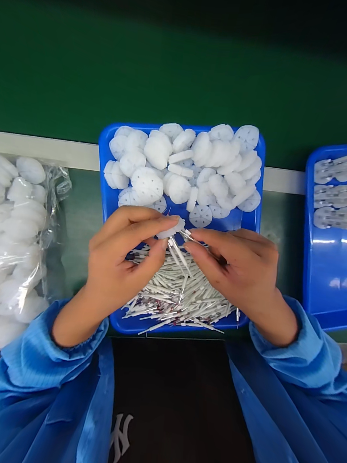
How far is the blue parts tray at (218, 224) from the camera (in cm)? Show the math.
Edges: (187, 124), (187, 331)
Actual size ≈ 33.6 cm
Size in the image = 331 - 124 = 207 px
Focal length ≈ 160 px
Depth = focal length · actual size / size in the image = 160 · 33.6 / 207 = 26.0 cm
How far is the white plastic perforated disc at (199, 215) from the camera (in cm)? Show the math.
Edges: (188, 216), (212, 216)
Actual size ≈ 4.0 cm
Size in the image = 212 - 188 = 24 px
Depth = focal length · actual size / size in the image = 160 · 4.0 / 24 = 26.7 cm
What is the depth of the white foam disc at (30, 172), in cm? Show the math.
Edges: (17, 159), (44, 181)
Actual size ≈ 5.4 cm
Size in the image = √((44 - 17)² + (181 - 159)²) = 35 px
Depth = focal length · actual size / size in the image = 160 · 5.4 / 35 = 24.7 cm
